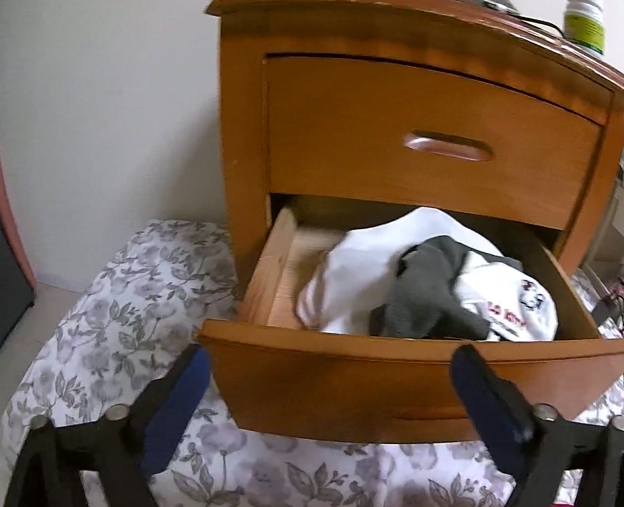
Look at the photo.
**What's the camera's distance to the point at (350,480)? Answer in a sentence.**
The z-distance from the camera to the point at (350,480) is 31.8cm.

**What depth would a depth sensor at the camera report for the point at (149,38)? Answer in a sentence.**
The point at (149,38) lies at roughly 55.7cm from the camera.

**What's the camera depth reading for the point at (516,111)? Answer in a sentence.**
The distance from the camera to the point at (516,111) is 24.4cm.

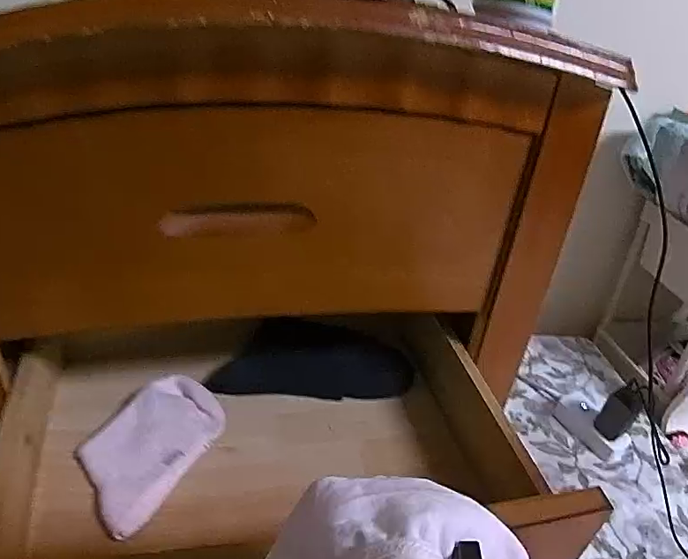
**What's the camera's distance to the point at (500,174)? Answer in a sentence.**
The z-distance from the camera to the point at (500,174) is 36.3cm.

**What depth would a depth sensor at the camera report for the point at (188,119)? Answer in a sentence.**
The point at (188,119) lies at roughly 30.4cm from the camera.

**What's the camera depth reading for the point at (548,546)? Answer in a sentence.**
The distance from the camera to the point at (548,546) is 26.1cm.

